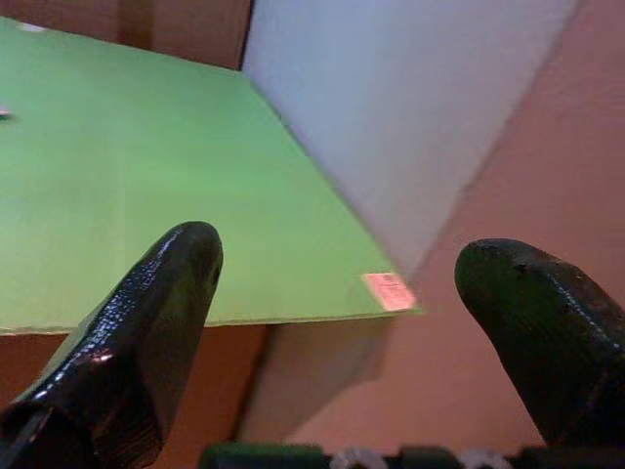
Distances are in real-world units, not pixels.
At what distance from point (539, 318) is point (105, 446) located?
2.95 inches

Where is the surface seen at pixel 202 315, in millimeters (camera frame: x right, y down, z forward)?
(-23, 18, 83)

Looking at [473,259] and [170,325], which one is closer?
[170,325]

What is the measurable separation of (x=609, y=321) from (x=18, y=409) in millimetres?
87

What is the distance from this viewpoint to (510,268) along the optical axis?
0.270ft

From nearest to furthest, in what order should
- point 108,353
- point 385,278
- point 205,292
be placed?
point 108,353
point 205,292
point 385,278

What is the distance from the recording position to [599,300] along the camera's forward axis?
0.067m

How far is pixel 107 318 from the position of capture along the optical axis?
61 millimetres

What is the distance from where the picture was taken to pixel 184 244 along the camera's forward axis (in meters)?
0.083

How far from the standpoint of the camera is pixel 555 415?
2.73 inches

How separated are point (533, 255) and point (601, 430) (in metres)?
0.033

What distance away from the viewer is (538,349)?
2.88 inches

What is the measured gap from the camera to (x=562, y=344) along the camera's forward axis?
67mm

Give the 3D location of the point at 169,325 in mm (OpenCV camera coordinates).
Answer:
(-24, 16, 66)

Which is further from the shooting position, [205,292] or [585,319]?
[205,292]

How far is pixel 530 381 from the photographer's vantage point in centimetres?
7.6

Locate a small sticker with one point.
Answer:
(388, 290)

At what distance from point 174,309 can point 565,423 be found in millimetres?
70
